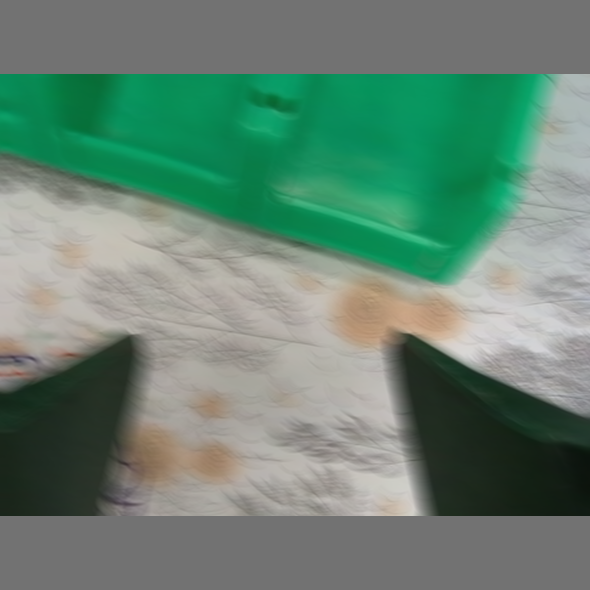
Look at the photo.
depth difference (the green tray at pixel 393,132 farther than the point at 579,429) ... 8.8 inches.
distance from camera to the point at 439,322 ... 12.2 inches.
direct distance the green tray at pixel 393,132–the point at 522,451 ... 10.2 inches.
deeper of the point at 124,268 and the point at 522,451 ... The point at 124,268.
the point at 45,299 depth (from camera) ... 12.0 inches.
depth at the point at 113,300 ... 12.1 inches.
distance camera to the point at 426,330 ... 12.2 inches.
